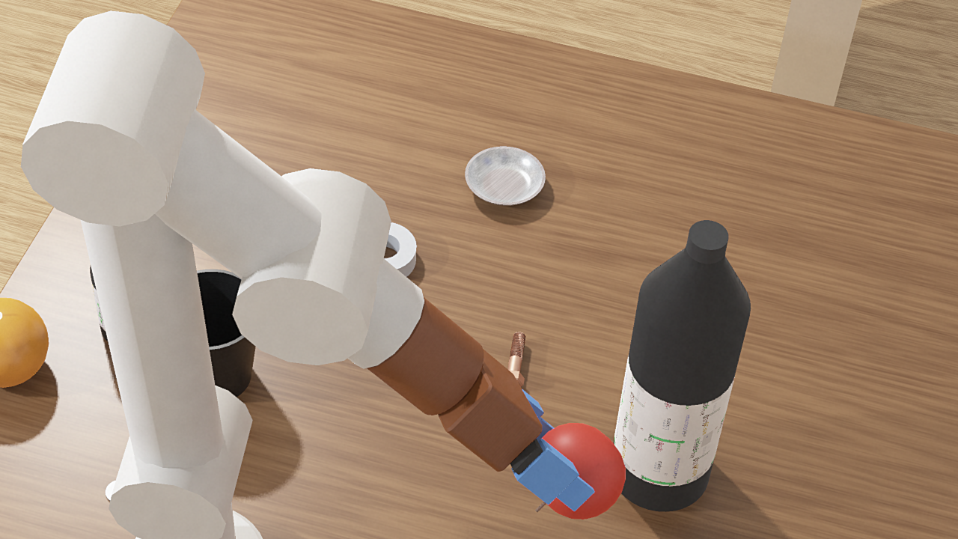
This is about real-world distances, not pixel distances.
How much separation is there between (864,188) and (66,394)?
31.96 inches

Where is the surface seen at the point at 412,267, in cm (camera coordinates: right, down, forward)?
(-6.4, -0.2, 170.8)

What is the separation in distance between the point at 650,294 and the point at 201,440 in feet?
1.188

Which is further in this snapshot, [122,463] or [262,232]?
[122,463]

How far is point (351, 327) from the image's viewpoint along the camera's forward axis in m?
1.140

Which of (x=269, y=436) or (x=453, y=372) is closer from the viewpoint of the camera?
(x=453, y=372)

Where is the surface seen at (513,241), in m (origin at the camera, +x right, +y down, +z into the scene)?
(0.033, -0.027, 1.743)

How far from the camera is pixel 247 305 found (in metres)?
1.137

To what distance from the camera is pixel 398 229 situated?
1.721 metres

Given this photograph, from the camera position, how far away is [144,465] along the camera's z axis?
1299 mm

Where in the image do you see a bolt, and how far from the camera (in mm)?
(517, 356), 1632 mm

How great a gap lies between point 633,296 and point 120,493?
23.21 inches

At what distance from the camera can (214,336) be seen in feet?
5.342

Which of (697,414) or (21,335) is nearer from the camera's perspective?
(697,414)

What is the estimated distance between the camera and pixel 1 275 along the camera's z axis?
109.46 inches

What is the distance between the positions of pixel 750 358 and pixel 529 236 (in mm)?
249

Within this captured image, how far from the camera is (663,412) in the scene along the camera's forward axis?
4.730 feet

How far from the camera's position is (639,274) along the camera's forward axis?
172.2 cm
